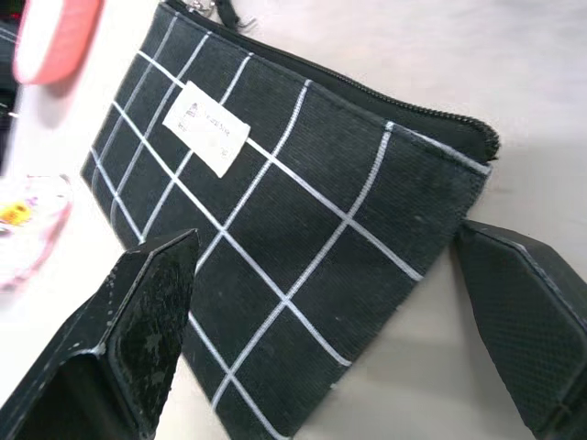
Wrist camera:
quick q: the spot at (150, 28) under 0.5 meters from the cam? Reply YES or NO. YES
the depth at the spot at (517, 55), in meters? around 0.09 meters
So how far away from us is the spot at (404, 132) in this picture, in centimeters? around 10 centimeters
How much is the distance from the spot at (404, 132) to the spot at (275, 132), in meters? around 0.05 meters
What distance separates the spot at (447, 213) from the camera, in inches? around 4 inches
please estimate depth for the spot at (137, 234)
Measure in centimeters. around 18 centimeters
